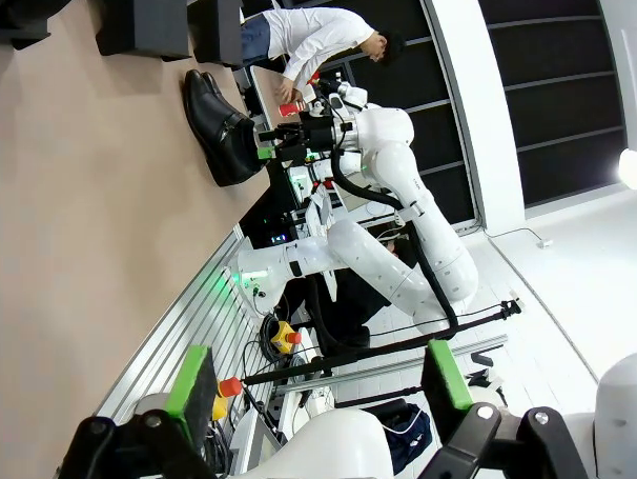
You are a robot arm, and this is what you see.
point <526, 398> observed depth: 205 cm.
the table at <82, 220> distance to camera: 39 cm.
point <250, 327> vs point <467, 138> nearer camera: Point <250, 327>.
